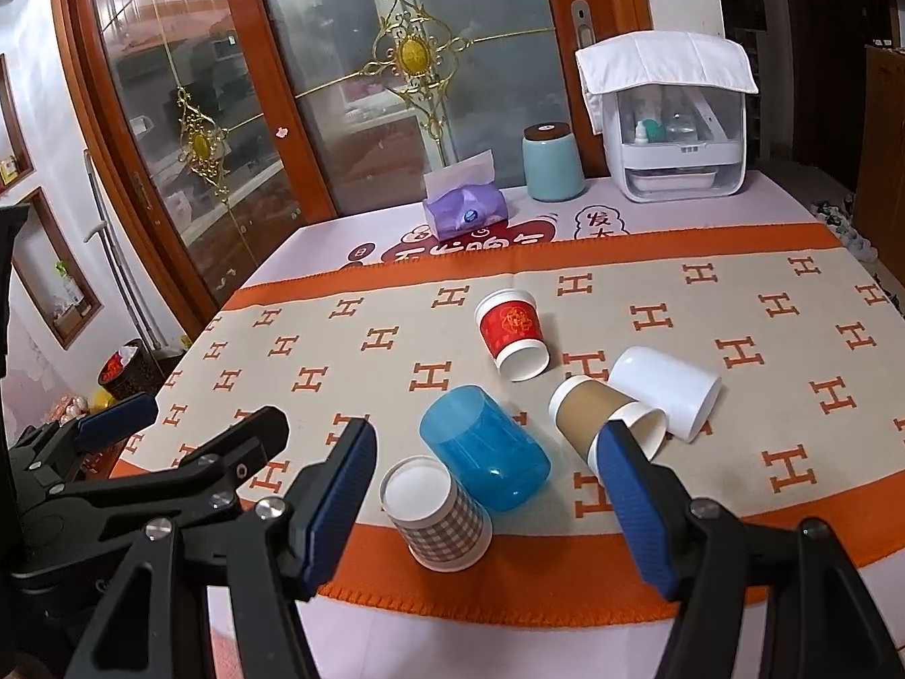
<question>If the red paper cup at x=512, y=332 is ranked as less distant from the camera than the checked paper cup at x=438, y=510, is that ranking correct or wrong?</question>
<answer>wrong</answer>
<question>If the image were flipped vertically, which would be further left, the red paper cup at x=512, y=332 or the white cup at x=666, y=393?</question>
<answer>the red paper cup</answer>
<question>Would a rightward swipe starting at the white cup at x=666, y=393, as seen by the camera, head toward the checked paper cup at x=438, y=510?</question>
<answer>no</answer>
